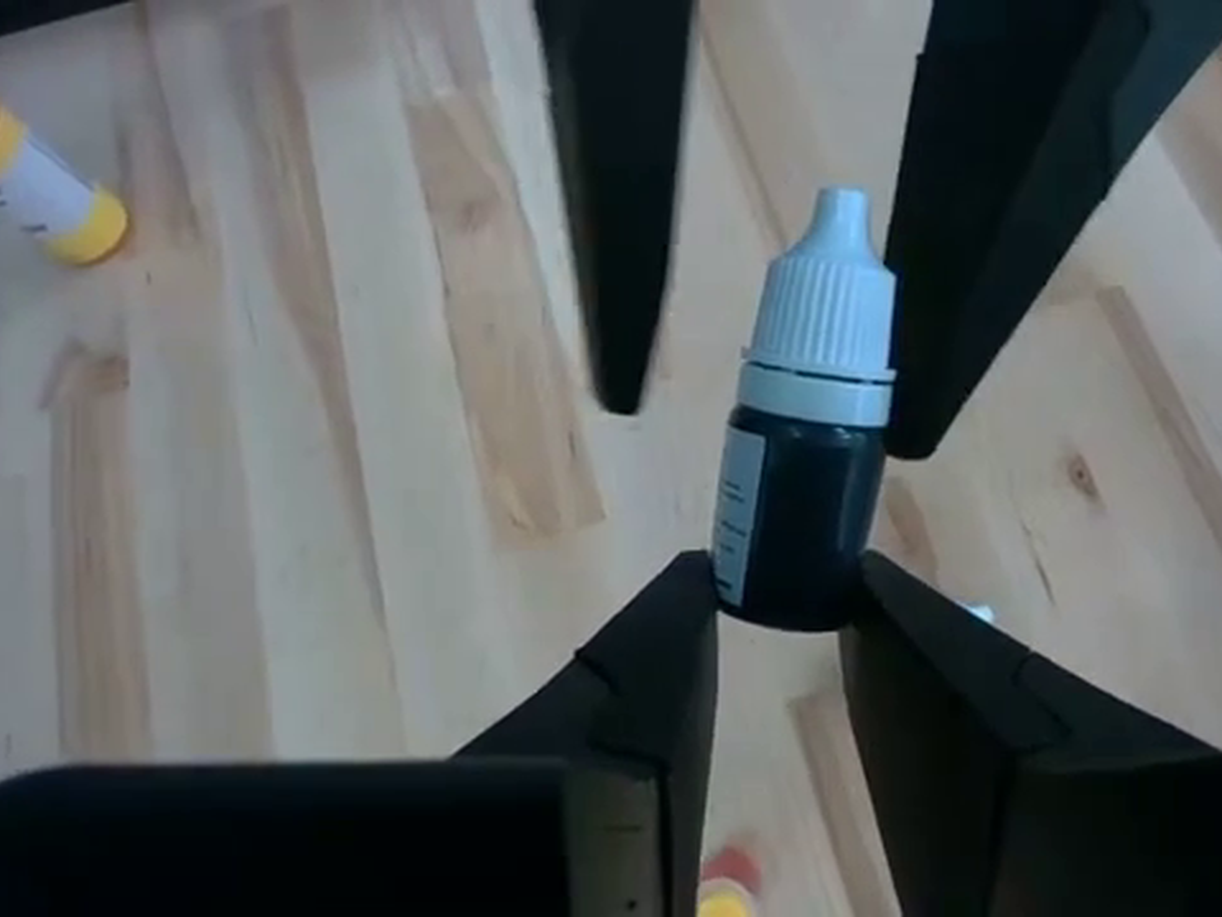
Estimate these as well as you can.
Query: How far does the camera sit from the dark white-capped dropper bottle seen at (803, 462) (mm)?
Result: The camera is 88 mm from the dark white-capped dropper bottle seen at (803, 462).
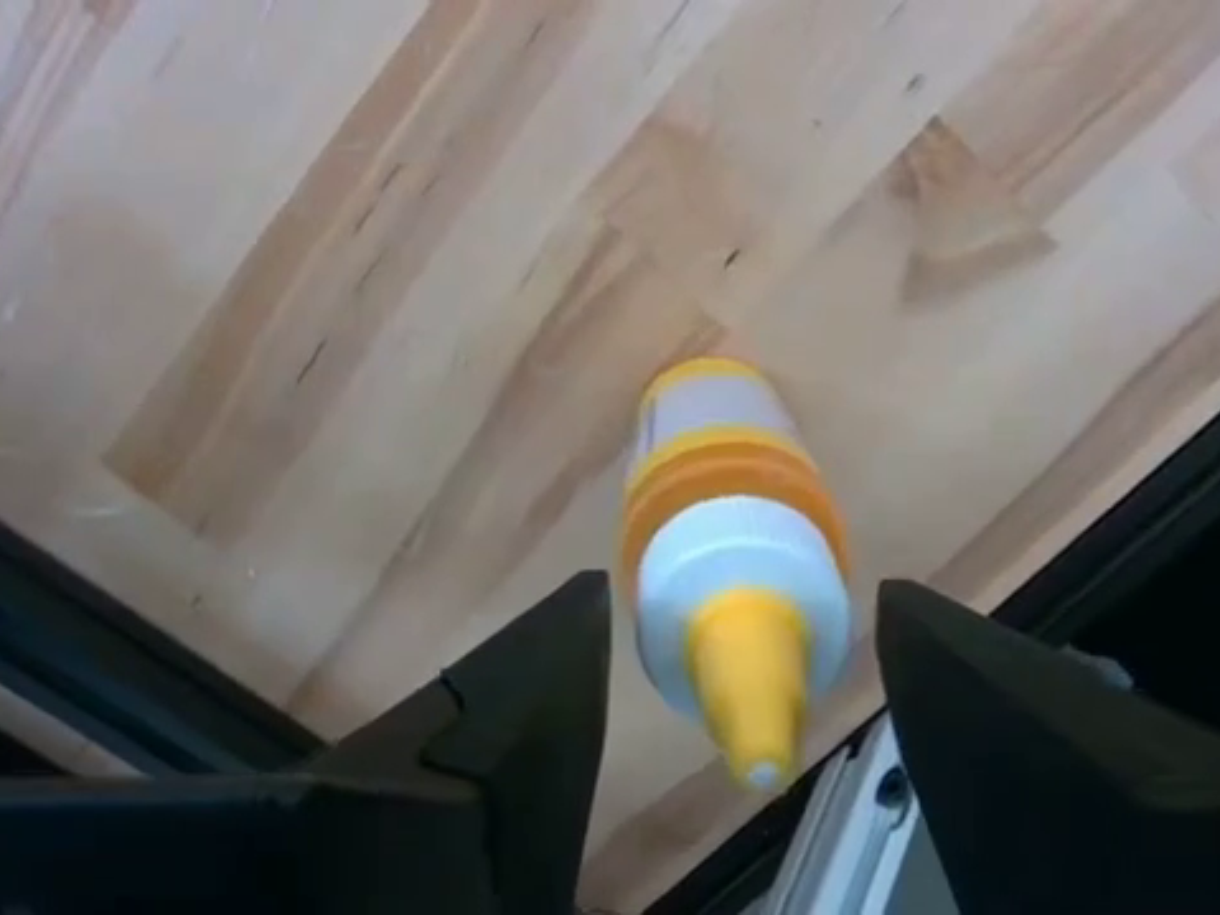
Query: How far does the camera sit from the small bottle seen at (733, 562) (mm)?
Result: The camera is 99 mm from the small bottle seen at (733, 562).
